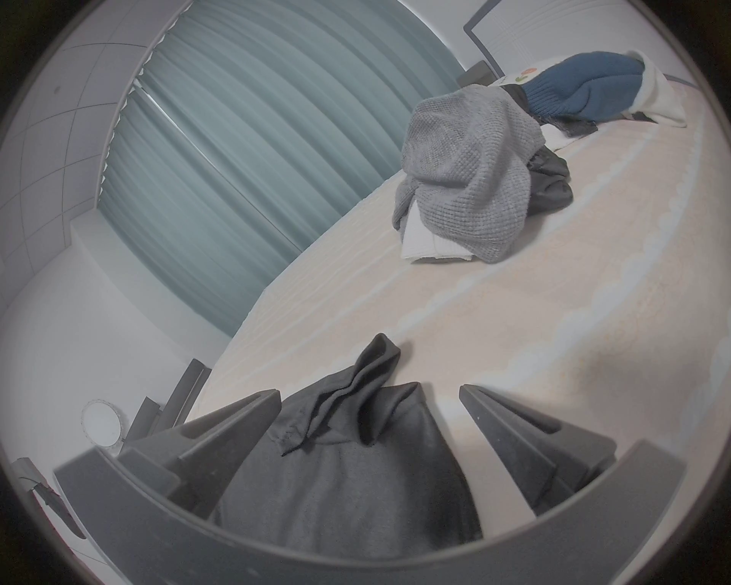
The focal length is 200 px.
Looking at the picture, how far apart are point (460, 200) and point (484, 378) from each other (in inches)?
4.44

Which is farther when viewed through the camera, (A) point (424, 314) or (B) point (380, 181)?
(B) point (380, 181)

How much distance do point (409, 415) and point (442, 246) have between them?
131 mm

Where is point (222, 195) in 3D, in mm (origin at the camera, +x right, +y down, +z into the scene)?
(-1074, -737, 1196)

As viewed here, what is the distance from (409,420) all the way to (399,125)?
4.637 ft

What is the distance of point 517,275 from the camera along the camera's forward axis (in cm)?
11.4

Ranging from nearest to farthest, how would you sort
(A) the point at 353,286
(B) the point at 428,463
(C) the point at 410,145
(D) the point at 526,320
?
1. (B) the point at 428,463
2. (D) the point at 526,320
3. (C) the point at 410,145
4. (A) the point at 353,286

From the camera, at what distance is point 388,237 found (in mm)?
322

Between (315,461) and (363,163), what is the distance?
4.511 feet

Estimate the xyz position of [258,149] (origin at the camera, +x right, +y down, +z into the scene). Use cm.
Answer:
(-71.1, -95.8, 103.4)

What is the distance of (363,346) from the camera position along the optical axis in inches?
7.04

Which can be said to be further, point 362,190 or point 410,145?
point 362,190

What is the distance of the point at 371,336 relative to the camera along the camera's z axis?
0.181 metres

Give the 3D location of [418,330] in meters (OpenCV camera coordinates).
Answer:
(0.041, 0.029, 0.147)

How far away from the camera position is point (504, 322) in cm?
10.2

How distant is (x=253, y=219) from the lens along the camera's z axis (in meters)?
1.315

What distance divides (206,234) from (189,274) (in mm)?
600

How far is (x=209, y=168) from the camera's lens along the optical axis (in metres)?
1.068

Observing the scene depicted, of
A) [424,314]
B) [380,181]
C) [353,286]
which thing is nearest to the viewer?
[424,314]

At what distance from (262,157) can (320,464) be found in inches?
61.09

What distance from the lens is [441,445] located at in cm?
7.8

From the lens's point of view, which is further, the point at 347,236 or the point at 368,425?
the point at 347,236

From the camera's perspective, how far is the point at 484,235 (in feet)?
0.386
